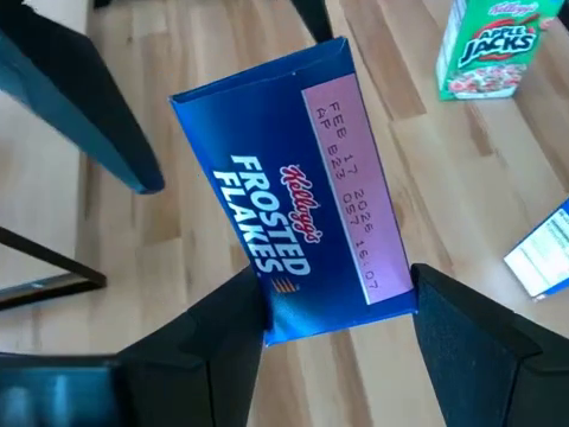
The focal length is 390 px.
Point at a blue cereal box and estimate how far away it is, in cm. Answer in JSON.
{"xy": [275, 122], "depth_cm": 8.3}
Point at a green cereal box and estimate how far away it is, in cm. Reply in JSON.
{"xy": [493, 29], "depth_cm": 31.6}
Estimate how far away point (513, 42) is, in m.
0.327
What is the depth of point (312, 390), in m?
0.296
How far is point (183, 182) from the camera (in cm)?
38.7
